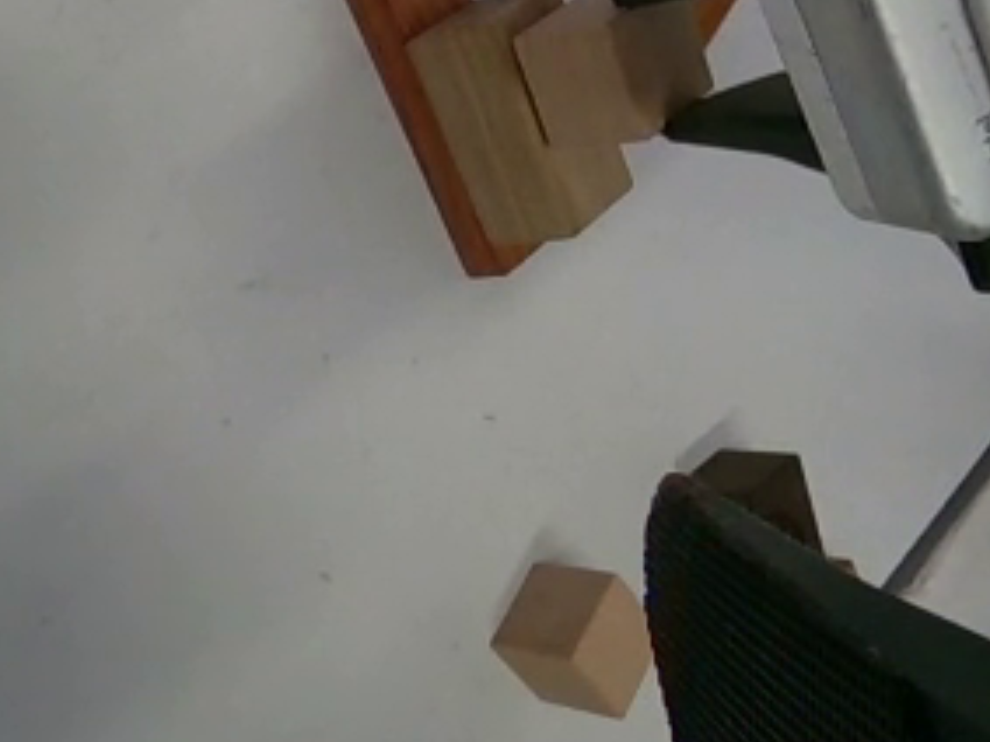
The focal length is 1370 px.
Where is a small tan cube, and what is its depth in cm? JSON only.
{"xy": [575, 638], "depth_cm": 37.0}
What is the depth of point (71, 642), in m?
0.30
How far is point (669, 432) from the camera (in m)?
0.44
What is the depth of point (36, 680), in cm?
30.0
